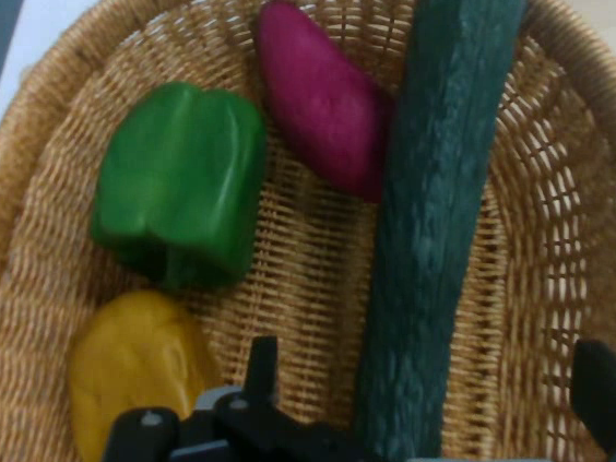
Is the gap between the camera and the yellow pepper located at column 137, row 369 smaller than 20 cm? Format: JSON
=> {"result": false}
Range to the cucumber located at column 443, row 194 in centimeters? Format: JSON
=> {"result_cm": 24.1}
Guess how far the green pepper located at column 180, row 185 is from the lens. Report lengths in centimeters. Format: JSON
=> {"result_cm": 26.4}
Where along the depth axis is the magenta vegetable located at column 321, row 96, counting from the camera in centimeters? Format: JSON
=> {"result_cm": 28.9}
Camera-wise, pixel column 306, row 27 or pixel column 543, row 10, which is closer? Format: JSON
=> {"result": "pixel column 543, row 10"}
